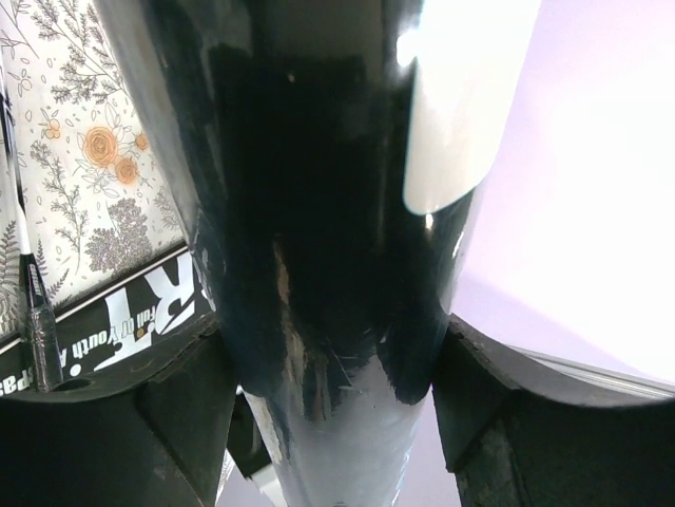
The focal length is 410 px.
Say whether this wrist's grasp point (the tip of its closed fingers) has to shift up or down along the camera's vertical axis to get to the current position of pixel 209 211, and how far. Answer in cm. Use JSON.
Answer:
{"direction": "up", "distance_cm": 2.8}

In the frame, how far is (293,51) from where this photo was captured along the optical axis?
54mm

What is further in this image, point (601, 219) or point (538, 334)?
point (538, 334)

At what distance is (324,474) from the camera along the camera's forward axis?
13.2 cm

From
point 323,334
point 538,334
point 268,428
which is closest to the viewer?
point 323,334

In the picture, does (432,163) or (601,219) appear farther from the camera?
(601,219)

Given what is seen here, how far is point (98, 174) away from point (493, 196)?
0.611 metres

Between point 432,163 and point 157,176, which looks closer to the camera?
point 432,163

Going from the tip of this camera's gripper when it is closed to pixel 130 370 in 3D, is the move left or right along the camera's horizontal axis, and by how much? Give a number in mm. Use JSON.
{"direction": "left", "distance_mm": 41}

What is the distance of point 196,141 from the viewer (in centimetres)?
6.6

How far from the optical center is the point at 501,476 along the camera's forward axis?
0.078 meters

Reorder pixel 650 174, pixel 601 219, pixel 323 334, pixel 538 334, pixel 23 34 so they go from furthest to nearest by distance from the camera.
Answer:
pixel 538 334
pixel 601 219
pixel 650 174
pixel 23 34
pixel 323 334

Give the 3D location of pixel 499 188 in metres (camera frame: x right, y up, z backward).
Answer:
(0.280, 0.120, -0.716)

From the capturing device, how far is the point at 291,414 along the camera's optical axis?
11.2 centimetres

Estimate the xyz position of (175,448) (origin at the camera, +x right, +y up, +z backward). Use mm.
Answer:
(-34, -39, -84)

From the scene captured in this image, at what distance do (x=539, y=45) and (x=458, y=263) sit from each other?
0.576 m

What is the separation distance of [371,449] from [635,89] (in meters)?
0.614

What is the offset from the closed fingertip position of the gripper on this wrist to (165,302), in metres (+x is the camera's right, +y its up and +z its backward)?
(-0.225, -0.039, -0.384)

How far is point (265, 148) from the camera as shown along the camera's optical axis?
0.207 ft

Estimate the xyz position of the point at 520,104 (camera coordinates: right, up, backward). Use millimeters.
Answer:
(266, 225, -598)

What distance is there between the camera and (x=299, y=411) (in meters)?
0.110

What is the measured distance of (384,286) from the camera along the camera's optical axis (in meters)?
0.082

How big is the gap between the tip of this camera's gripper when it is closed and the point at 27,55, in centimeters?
35.8

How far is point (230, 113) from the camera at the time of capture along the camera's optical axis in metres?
0.061

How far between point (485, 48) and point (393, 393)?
0.274 ft

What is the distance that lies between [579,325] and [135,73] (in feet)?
3.342

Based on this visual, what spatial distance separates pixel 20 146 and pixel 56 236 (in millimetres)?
86
